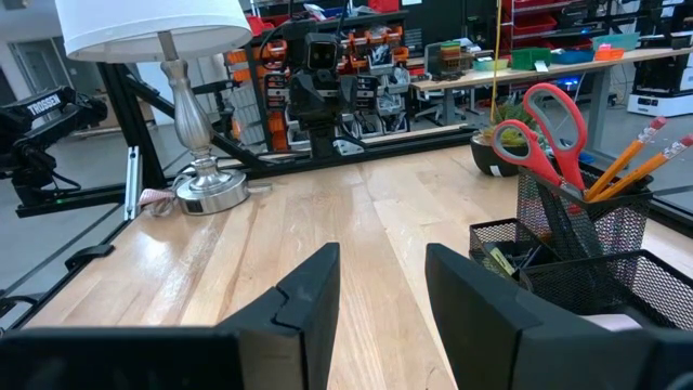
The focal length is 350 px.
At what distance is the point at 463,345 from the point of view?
79mm

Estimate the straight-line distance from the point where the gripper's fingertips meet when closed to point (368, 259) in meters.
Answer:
0.332

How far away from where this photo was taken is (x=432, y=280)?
3.85 inches

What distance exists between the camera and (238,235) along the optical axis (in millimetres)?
533

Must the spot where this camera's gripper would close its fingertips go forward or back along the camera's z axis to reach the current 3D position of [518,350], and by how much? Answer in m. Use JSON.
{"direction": "back", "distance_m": 0.051}

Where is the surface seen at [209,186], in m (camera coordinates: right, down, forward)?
(-0.252, -0.023, 0.636)

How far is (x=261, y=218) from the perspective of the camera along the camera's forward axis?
1.900 ft

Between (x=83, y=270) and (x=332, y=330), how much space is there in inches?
21.78

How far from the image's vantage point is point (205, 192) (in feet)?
2.053

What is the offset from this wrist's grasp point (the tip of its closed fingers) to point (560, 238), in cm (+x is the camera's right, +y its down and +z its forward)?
(18.8, 1.9, 21.7)

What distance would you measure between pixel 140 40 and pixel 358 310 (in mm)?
563

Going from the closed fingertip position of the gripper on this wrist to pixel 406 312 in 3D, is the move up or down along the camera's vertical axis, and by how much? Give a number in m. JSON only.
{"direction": "down", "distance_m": 0.093}

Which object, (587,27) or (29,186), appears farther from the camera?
(587,27)

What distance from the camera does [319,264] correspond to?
3.45 inches

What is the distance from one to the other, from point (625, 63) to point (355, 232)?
10.486 ft

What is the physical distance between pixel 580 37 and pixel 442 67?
5.590 ft

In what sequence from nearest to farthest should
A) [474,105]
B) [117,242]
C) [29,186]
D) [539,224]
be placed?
[539,224] → [117,242] → [29,186] → [474,105]

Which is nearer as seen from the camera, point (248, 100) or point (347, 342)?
point (347, 342)

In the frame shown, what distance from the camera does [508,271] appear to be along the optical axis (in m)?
0.346

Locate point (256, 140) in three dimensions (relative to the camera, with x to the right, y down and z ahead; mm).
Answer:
(-743, -474, 2822)

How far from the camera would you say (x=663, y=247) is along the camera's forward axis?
403mm

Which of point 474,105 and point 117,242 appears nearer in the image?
point 117,242

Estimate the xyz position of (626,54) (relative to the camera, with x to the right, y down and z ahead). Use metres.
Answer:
(2.245, -1.169, 2.805)

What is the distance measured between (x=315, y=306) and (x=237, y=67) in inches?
109.33

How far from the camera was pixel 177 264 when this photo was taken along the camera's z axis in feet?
1.571

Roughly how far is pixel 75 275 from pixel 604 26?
15.138 feet

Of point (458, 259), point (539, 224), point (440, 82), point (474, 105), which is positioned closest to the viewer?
point (458, 259)
